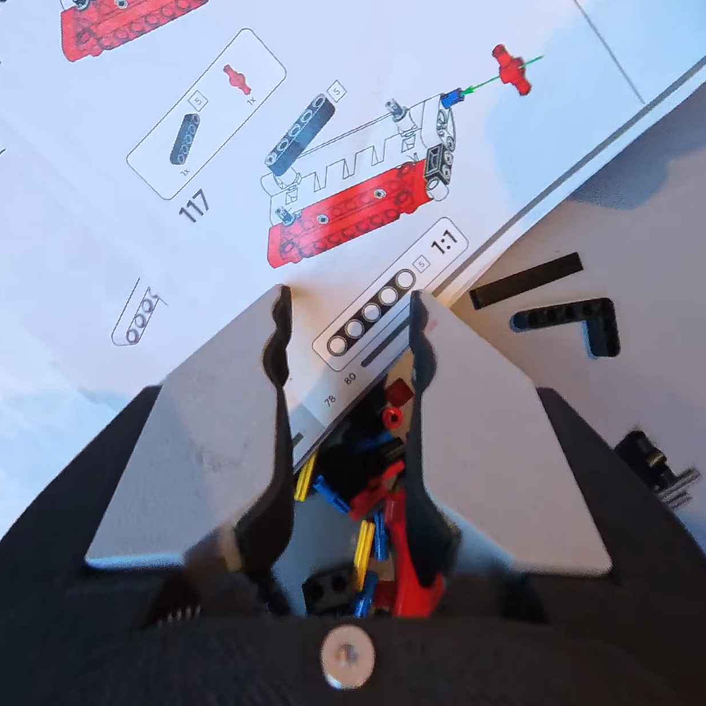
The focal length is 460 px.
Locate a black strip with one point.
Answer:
(524,280)

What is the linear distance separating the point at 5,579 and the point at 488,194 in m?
0.146

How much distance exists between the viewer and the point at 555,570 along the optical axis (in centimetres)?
6.3

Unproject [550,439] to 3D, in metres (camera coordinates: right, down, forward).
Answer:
(0.035, 0.015, 0.082)

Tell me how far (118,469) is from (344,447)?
0.091m

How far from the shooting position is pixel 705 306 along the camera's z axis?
0.198m

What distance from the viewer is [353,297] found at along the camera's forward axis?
14.7 cm

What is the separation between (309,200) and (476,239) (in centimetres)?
5.5

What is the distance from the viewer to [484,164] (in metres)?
0.142

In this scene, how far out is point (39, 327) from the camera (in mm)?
136

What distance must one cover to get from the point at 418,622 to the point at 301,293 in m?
0.107

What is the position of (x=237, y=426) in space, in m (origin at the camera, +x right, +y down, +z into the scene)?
(-0.021, 0.013, 0.085)

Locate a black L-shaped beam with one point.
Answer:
(605, 326)

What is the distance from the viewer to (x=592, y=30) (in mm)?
134

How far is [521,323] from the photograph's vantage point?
0.568 feet

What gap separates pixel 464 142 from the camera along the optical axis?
0.140 m

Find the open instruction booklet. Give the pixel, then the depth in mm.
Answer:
(219,37), 131 mm
